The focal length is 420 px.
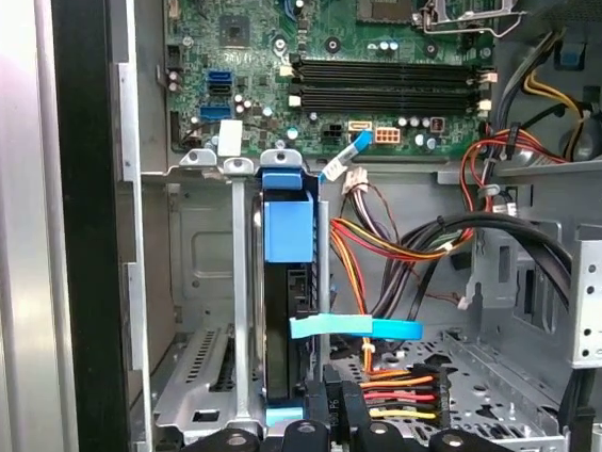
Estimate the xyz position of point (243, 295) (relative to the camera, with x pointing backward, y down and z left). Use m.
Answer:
(-0.187, 0.031, 0.025)

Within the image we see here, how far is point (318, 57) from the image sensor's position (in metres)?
0.32

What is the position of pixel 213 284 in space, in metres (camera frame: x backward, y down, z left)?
(-0.339, 0.047, 0.070)

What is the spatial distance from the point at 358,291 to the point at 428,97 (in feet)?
0.52

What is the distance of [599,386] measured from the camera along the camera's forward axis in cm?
21.6

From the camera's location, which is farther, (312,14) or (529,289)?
(529,289)

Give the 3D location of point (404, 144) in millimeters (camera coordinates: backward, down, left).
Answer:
(-327, -63, -80)

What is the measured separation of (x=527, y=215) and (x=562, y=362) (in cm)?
9.7

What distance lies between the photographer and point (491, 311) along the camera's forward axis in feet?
1.08

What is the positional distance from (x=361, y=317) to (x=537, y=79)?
28.2 cm

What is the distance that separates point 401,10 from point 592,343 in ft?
0.85

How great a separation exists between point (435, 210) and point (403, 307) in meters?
0.09

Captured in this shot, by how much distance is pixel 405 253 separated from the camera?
283mm

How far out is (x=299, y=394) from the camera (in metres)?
0.19

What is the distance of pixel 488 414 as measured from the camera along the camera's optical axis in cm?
23.4

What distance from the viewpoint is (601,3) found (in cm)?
27.1

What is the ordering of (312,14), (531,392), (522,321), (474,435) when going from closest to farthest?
(474,435)
(531,392)
(522,321)
(312,14)

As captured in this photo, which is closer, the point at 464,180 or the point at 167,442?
the point at 167,442

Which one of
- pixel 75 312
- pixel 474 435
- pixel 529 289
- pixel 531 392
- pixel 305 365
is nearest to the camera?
pixel 474 435

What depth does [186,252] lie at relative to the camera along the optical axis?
1.100ft

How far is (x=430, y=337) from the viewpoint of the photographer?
35.2 centimetres

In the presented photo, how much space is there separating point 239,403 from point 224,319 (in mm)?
155
